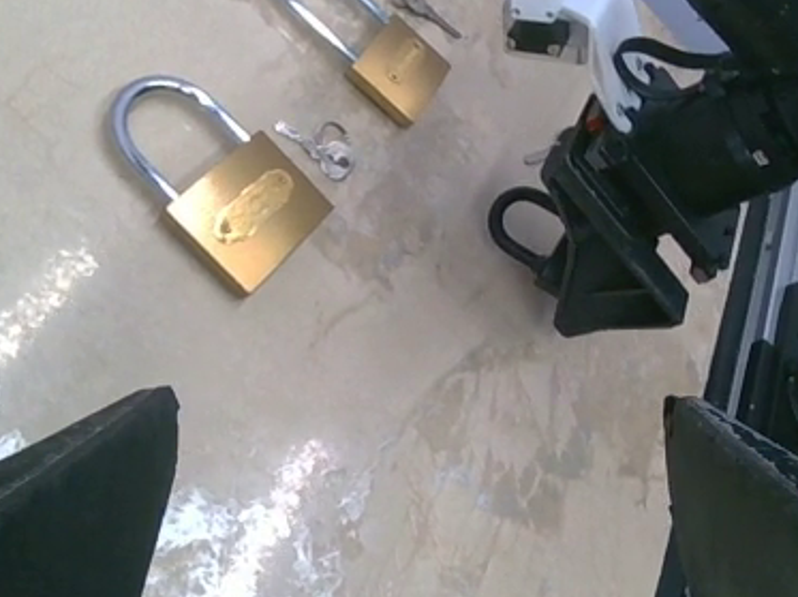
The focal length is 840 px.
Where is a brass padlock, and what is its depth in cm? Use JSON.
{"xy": [251, 208], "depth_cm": 36.8}
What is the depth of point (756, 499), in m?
0.101
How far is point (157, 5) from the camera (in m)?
0.394
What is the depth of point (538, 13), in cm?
34.6
